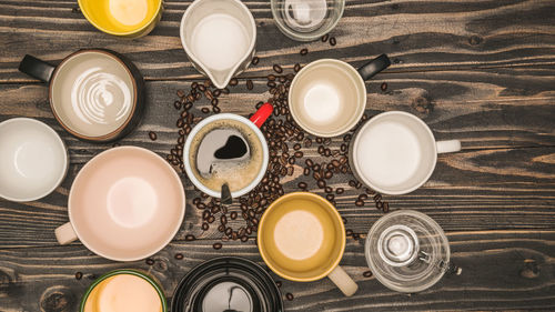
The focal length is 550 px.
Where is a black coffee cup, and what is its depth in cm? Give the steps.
Location: (228, 288)
Edges: (175, 289), (276, 288)
Span in pixels = sqrt((276 - 175)^2 + (289 - 288)^2) = 101 px
Real span ≈ 10.0 cm
Distance from the camera = focal length * real span / span in pixels = 550 * 10.0 / 101 = 54.5 cm
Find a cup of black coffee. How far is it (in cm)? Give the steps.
Location: (228, 152)
Edges: (193, 183), (272, 109)
Span in pixels = sqrt((272 - 193)^2 + (183 - 109)^2) = 108 px
Real span ≈ 10.8 cm
Distance from the camera = focal length * real span / span in pixels = 550 * 10.8 / 108 = 55.0 cm
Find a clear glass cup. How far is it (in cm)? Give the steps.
Location: (407, 251)
Edges: (369, 232), (458, 273)
Span in pixels = sqrt((458 - 369)^2 + (273 - 232)^2) = 98 px
Real span ≈ 10.2 cm
Distance from the camera = focal length * real span / span in pixels = 550 * 10.2 / 98 = 57.2 cm
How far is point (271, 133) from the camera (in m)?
0.559
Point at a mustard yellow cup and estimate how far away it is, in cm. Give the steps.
Location: (304, 240)
Edges: (272, 203), (352, 294)
Span in pixels = sqrt((352 - 272)^2 + (294 - 203)^2) = 121 px
Real span ≈ 12.3 cm
Distance from the camera = focal length * real span / span in pixels = 550 * 12.3 / 121 = 55.9 cm
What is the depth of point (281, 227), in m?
0.557
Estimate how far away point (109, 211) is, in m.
0.553
